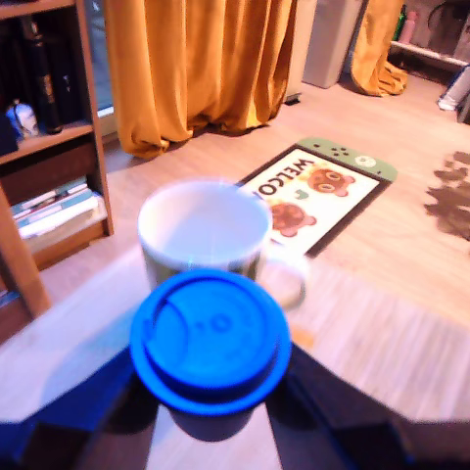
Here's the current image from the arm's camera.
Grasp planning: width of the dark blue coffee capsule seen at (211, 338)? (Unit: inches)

around 1.4 inches

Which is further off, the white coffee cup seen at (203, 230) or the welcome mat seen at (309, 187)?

the welcome mat

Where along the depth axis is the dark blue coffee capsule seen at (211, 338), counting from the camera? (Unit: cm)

around 9.7 centimetres

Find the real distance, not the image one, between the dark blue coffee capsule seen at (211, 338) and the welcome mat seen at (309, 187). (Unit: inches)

around 67.6 inches

